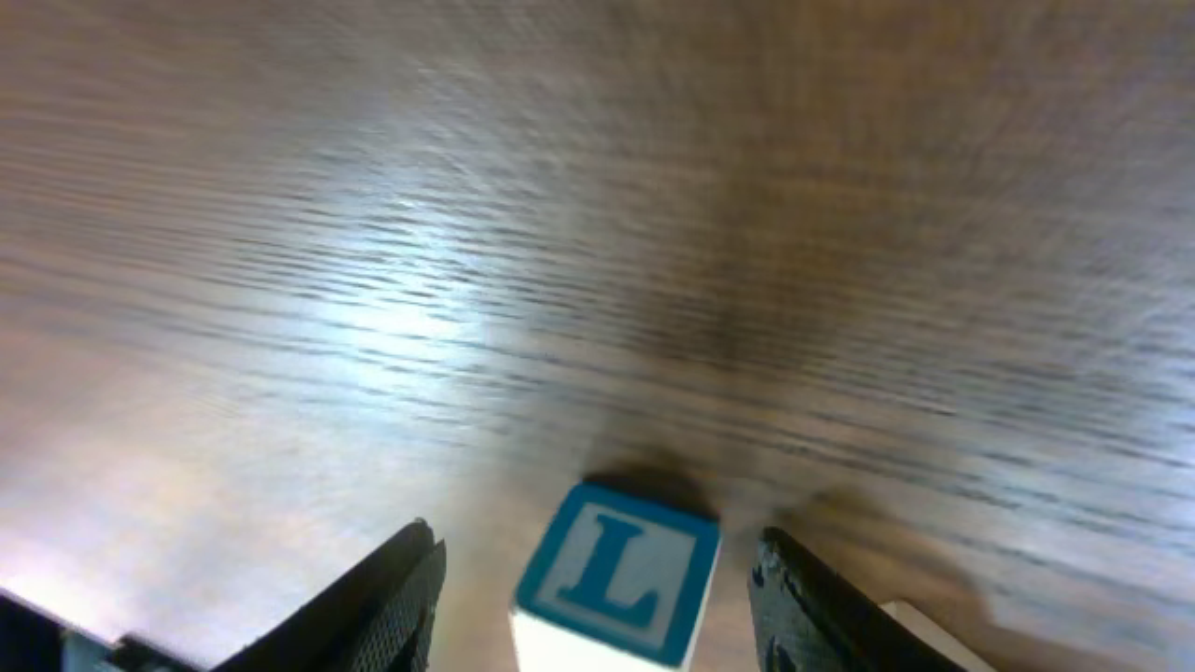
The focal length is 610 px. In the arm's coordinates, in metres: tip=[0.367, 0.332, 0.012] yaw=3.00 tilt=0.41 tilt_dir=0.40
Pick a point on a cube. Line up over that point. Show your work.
Cube: at (607, 607)
Going straight down, the gripper lands at: (632, 461)
Gap right in the image ~ 0.004 m
Gap up in the image ~ -0.007 m
Image right, in the arm's axes = (cos(yaw), sin(yaw)) = (cos(3.00), sin(3.00)) = (-0.990, 0.141)
Image up, in the arm's axes = (-sin(yaw), cos(yaw)) = (-0.141, -0.990)
Move = gap right * image right + gap up * image up = 0.004 * (-0.990, 0.141) + (-0.007) * (-0.141, -0.990) = (-0.003, 0.007) m
Target = tip + move = (0.367, 0.332) + (-0.003, 0.007) = (0.364, 0.339) m
Distance to move = sqrt((-0.003)**2 + 0.007**2) = 0.008 m
Already lined up (within 0.02 m)? 0.008 < 0.02, so yes
